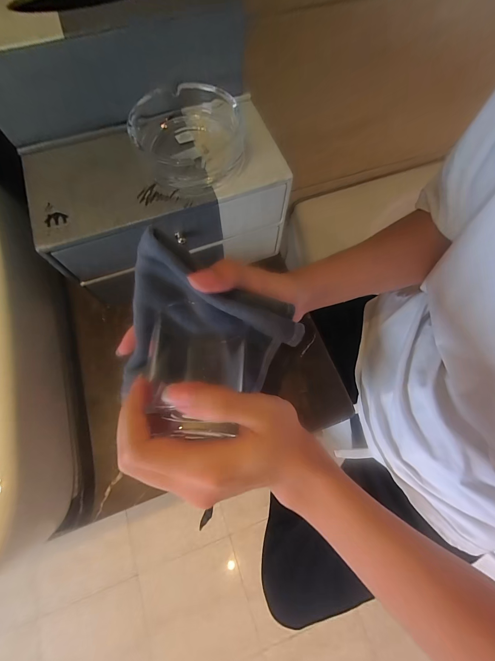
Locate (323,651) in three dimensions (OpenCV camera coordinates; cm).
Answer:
(20.7, 87.4, 76.1)

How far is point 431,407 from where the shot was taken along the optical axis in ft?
1.04

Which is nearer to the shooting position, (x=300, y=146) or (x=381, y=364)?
(x=381, y=364)

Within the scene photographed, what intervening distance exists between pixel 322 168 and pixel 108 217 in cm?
50.5

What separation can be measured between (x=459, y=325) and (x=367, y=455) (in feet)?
0.69

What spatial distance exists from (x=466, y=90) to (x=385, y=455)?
666 mm

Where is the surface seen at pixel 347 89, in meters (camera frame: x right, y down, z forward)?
(0.170, -0.410, 0.475)

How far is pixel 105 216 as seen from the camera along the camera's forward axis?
269 mm

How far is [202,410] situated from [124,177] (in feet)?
0.85

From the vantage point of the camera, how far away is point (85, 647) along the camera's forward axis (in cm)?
75.1

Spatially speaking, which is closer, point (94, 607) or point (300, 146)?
point (300, 146)

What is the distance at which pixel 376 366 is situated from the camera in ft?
1.25

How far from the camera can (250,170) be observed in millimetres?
280

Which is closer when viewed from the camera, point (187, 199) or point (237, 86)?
point (187, 199)

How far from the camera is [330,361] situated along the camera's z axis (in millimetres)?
352

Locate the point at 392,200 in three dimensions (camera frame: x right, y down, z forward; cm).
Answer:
(32.6, -29.3, 62.9)

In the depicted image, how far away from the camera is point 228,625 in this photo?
0.78 meters

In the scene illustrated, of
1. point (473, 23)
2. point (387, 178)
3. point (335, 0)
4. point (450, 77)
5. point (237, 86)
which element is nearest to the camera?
point (237, 86)

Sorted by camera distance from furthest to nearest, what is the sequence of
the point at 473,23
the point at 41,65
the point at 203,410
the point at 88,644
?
the point at 88,644 → the point at 473,23 → the point at 41,65 → the point at 203,410

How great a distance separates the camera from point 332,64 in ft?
1.41

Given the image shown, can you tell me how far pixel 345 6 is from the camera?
36.7cm

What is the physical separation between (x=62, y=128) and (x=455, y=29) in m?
0.59

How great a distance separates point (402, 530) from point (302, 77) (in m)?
0.57
